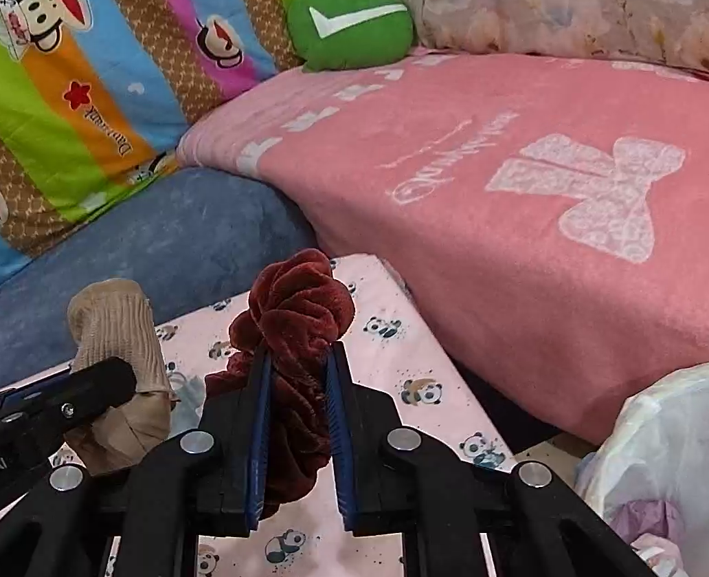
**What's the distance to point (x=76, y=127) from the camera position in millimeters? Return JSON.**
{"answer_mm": 725}

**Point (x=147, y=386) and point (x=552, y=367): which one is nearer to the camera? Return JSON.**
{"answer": "point (x=147, y=386)"}

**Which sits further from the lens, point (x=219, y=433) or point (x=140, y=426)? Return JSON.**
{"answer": "point (x=140, y=426)"}

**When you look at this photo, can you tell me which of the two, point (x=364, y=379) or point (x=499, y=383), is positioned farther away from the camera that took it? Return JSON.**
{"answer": "point (x=499, y=383)"}

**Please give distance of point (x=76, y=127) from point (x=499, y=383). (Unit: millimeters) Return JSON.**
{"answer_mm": 926}

